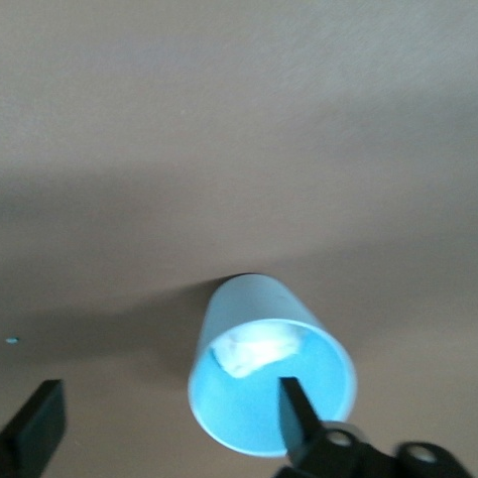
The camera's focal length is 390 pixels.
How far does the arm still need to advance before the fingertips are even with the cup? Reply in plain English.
Only counting the approach direction, the cup is forward of the fingertip plane by 2.4 inches.
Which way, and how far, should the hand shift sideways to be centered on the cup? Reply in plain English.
The lateral move that lines the hand up with the cup is 1.8 inches right.
